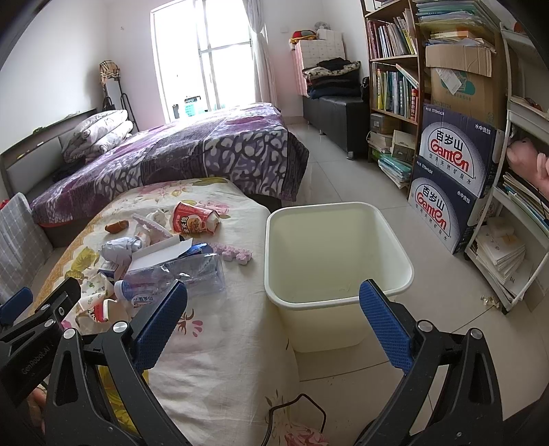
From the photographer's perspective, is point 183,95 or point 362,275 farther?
point 183,95

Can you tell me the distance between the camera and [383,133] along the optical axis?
99.6cm

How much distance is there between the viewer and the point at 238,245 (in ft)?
1.158

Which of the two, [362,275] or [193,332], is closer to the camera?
[193,332]

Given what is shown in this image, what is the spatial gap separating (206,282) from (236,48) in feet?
9.221

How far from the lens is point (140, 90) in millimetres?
1954

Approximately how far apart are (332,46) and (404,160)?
1590 mm

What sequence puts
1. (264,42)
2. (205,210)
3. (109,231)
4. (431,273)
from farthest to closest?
1. (264,42)
2. (431,273)
3. (109,231)
4. (205,210)

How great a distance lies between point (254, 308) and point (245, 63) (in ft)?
9.065

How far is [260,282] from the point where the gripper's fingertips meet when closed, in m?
0.168

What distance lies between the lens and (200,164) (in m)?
0.644

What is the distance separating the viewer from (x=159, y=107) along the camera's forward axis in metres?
2.155

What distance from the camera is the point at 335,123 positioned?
4.279 feet

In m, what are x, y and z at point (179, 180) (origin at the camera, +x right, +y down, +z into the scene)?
(-0.325, -0.150, 0.661)

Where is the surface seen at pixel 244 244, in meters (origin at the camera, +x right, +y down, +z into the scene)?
(-0.050, 0.035, 0.355)

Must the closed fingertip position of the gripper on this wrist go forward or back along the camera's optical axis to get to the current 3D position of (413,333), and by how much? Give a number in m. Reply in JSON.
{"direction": "back", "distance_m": 0.069}

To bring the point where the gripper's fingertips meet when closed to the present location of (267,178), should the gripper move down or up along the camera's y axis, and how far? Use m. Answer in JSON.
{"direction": "up", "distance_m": 0.173}

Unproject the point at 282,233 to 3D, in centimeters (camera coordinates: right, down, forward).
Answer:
(1.6, 1.8, 43.0)

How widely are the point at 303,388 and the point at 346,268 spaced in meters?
0.307

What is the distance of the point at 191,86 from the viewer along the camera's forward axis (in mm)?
2180

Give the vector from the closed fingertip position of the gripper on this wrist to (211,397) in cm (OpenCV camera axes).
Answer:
(-6.9, 14.7, 3.2)

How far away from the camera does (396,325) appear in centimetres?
6.7

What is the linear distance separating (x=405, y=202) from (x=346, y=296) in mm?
619

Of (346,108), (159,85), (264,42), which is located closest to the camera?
(346,108)

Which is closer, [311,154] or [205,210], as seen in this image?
[205,210]

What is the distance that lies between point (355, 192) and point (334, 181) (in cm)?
14.9

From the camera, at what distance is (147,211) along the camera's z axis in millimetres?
480
